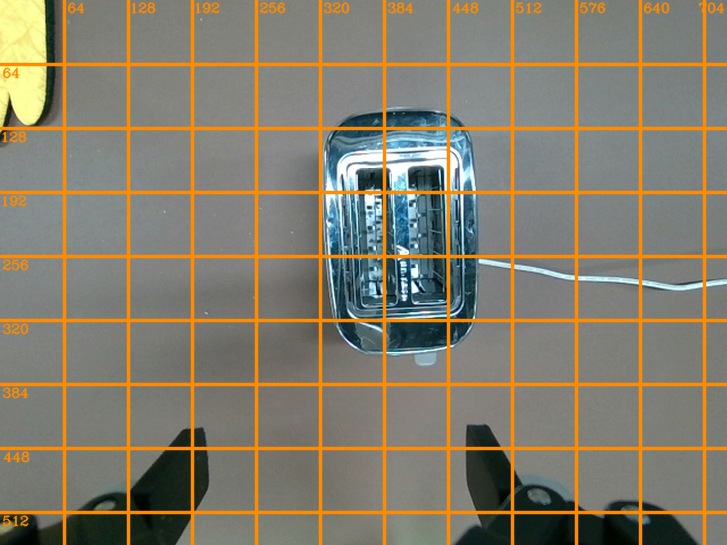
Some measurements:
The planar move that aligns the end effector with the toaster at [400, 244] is 1.9in right and 2.2in up.
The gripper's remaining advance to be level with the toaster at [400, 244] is 11.7in.
